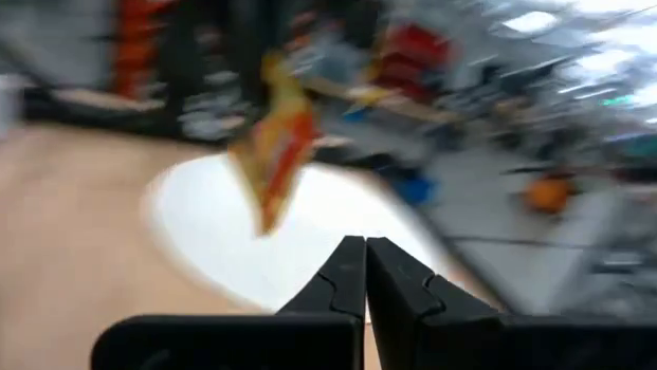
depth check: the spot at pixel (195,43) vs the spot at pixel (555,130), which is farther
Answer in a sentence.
Out of the spot at pixel (195,43) and the spot at pixel (555,130), the one further from the camera is the spot at pixel (555,130).

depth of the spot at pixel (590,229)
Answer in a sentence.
Judging by eye, the spot at pixel (590,229) is 316 centimetres from the camera.

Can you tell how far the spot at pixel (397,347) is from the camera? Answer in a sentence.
The camera's distance to the spot at pixel (397,347) comes out to 7 centimetres.

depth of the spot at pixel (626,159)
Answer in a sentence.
The depth of the spot at pixel (626,159) is 357 centimetres.

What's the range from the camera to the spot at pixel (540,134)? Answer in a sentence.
The camera sees the spot at pixel (540,134) at a depth of 398 centimetres.

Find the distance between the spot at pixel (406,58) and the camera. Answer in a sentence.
In camera coordinates, the spot at pixel (406,58) has a depth of 381 centimetres.

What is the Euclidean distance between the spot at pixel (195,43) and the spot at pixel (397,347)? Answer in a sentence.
Going straight from the spot at pixel (195,43) to the spot at pixel (397,347) covers 53 centimetres.

